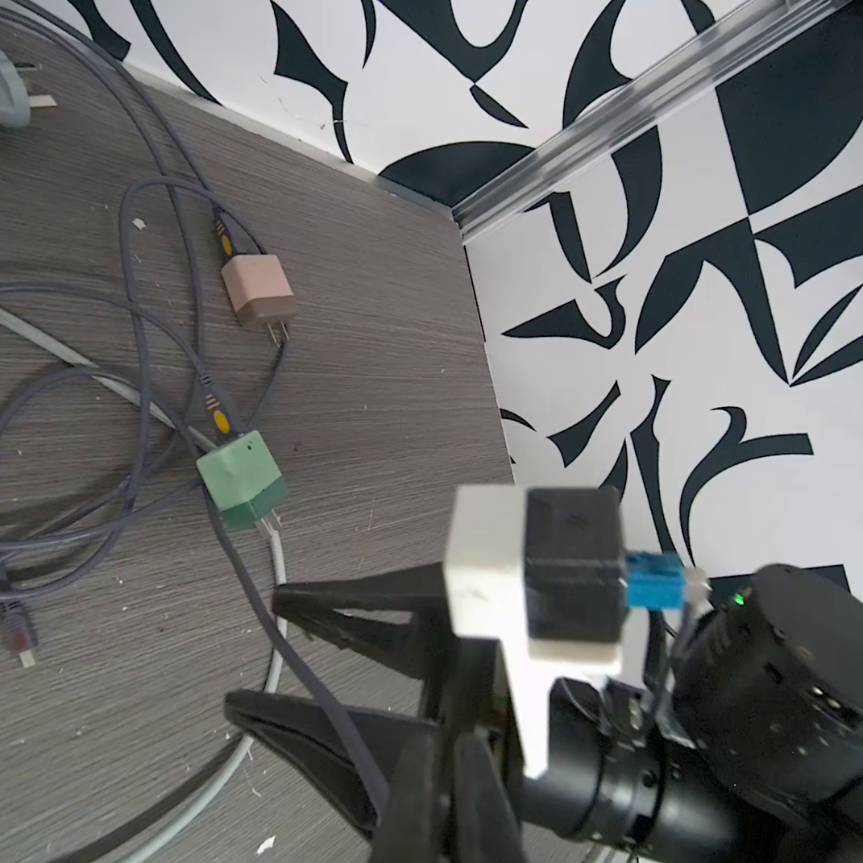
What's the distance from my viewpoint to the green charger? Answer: 34.3 centimetres
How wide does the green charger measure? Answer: 4.4 centimetres
